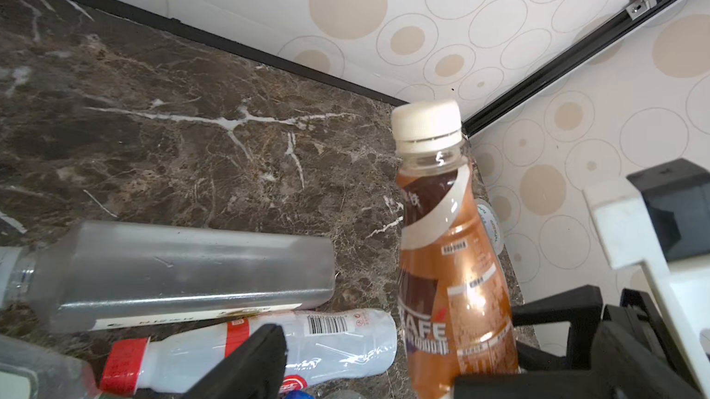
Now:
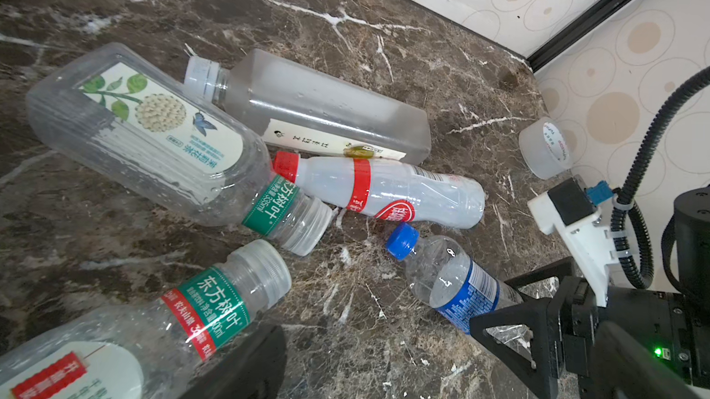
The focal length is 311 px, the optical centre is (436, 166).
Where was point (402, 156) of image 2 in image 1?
[296, 306]
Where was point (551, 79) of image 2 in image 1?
[486, 144]
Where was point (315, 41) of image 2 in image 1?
[201, 157]
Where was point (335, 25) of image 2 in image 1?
[232, 130]
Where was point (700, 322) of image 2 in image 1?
moved
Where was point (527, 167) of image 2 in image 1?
hidden
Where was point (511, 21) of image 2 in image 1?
[445, 93]
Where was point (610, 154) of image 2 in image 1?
[541, 225]
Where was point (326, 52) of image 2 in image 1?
[215, 168]
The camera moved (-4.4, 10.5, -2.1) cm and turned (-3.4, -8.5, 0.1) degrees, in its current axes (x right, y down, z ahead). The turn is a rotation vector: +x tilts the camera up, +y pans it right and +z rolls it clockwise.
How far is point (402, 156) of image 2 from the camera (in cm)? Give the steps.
Same point in image 1: (296, 306)
Lens distortion: small, but non-square pixels can throw off triangulation
Depth ≈ 30.6 cm
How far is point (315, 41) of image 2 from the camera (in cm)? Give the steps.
Same point in image 1: (201, 157)
Lens distortion: small, but non-square pixels can throw off triangulation
Depth ≈ 35.1 cm
